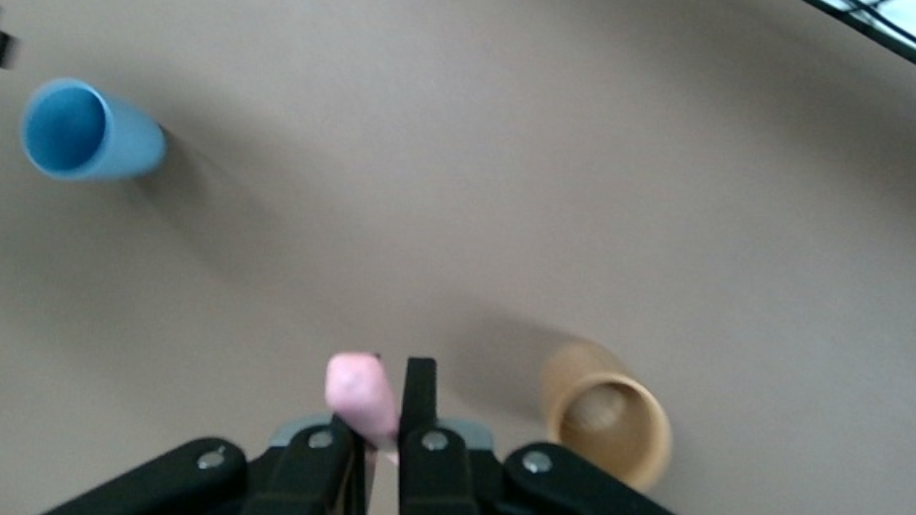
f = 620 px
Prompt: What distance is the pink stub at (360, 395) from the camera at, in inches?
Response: Roughly 4.7 in.

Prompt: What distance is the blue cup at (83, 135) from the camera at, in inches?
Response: Roughly 22.1 in.

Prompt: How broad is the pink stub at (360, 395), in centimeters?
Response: I'd estimate 1.3 cm.

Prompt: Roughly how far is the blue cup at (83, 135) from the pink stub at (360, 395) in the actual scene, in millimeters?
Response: Roughly 545 mm in a straight line.

